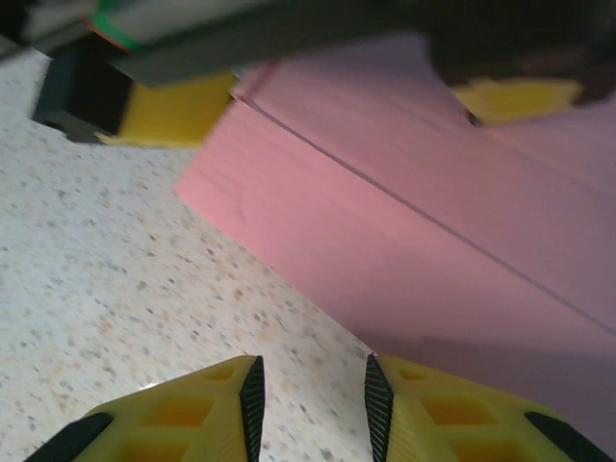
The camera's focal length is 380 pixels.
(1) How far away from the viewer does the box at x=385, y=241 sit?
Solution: About 0.109m
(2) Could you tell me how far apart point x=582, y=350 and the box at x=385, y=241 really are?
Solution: About 0.056m
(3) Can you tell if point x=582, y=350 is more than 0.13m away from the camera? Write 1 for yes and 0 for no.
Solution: 0
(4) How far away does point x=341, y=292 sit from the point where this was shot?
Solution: About 0.110m
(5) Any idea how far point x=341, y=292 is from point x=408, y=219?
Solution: About 0.029m
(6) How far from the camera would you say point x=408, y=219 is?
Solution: About 0.108m
